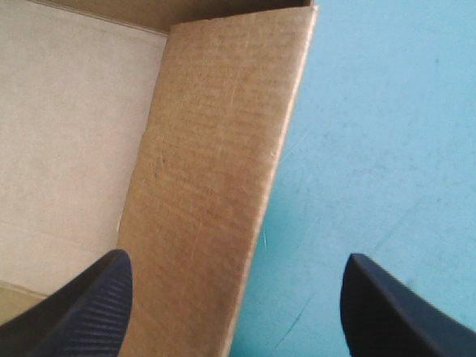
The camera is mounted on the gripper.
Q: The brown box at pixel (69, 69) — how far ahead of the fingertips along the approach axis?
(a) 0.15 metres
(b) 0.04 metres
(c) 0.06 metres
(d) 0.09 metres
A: (a) 0.15 metres
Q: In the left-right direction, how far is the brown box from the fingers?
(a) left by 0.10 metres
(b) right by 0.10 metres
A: (a) left by 0.10 metres
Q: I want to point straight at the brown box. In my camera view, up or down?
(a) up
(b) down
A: (a) up
